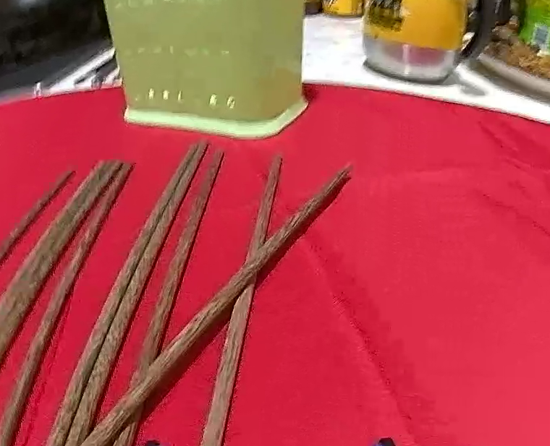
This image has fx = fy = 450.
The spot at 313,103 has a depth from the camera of 14.3 inches.
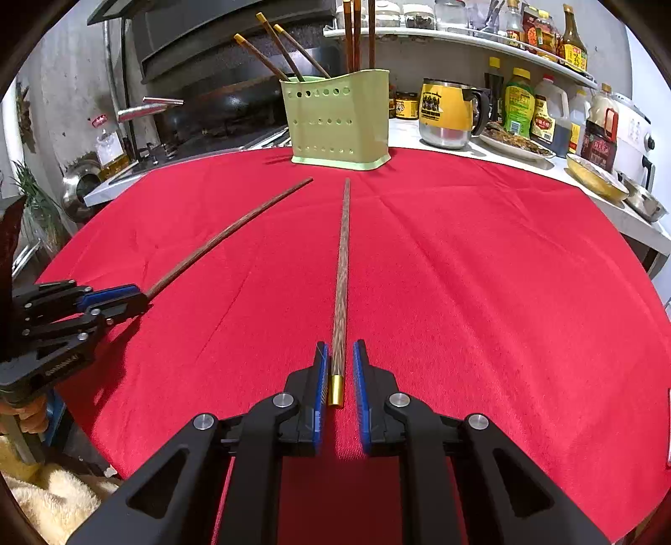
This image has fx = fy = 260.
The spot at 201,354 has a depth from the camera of 5.4 inches.
